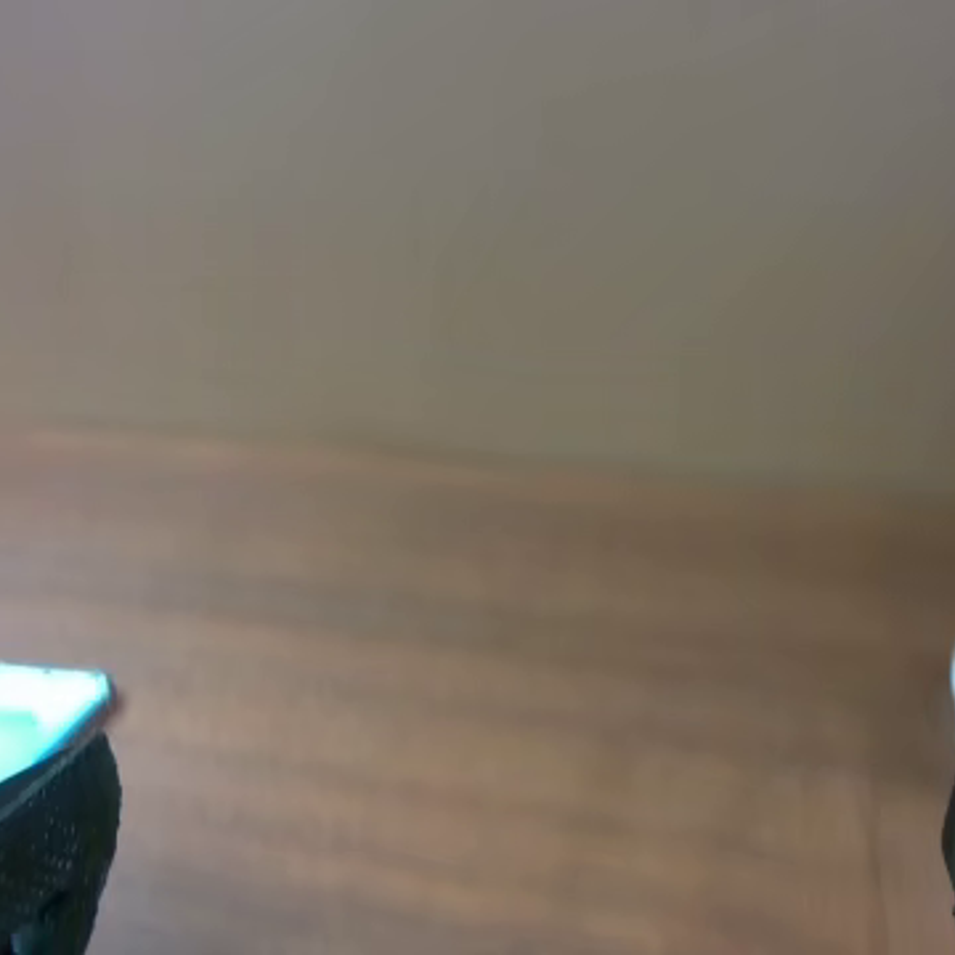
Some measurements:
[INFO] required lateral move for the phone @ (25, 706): Left.
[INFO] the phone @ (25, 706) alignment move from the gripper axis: Left 23.2 cm and down 18.5 cm.
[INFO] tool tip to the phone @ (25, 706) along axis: 23.5 cm.
